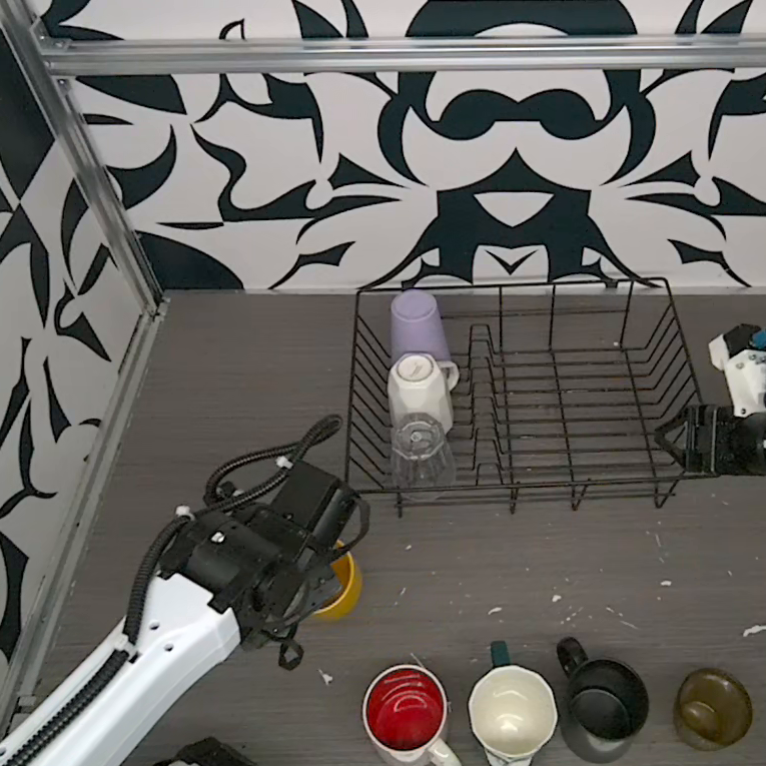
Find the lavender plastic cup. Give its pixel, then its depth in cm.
(417, 316), 99.6 cm
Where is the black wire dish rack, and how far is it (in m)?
(565, 392), 1.080 m
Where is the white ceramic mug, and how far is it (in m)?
(416, 381), 0.951 m
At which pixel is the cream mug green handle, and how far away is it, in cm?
(514, 712), 81.0 cm
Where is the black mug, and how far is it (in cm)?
(608, 699), 83.0 cm
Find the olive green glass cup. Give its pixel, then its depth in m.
(713, 705), 0.822 m
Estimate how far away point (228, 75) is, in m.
0.992
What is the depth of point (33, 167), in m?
0.987
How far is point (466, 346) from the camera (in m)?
1.088
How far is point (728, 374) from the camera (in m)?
0.747
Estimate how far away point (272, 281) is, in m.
1.267
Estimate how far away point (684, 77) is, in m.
1.001
